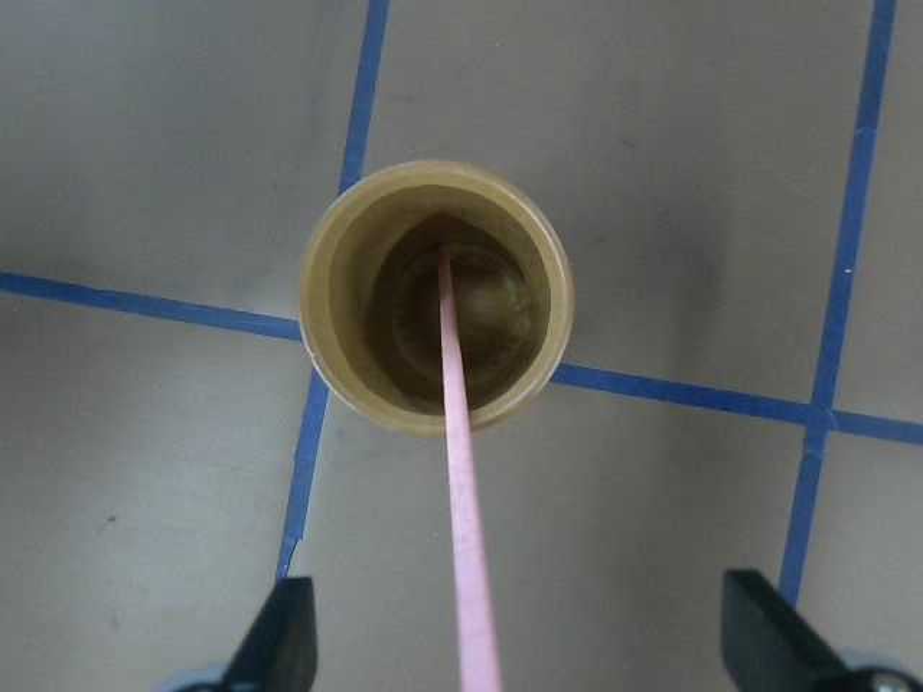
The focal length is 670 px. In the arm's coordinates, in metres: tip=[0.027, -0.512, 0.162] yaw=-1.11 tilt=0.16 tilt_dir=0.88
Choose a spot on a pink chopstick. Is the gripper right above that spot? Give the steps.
Pink chopstick: pixel (479, 662)
Going straight down, the gripper lands at: (514, 592)
Offset right in the image: about -0.007 m
Offset up in the image: about -0.002 m
Image right, in the arm's axes = (cos(yaw), sin(yaw)) = (cos(-1.11), sin(-1.11)) = (0.445, -0.896)
Image up, in the arm's axes = (-sin(yaw), cos(yaw)) = (0.896, 0.445)
Move = offset right * image right + offset up * image up = -0.007 * (0.445, -0.896) + (-0.002) * (0.896, 0.445) = (-0.005, 0.005) m
New position = tip + move = (0.027, -0.512) + (-0.005, 0.005) = (0.022, -0.507) m
Length of the move = sqrt((-0.005)^2 + 0.005^2) = 0.007 m
Lined up (within 0.02 m)? 0.007 < 0.02, so yes
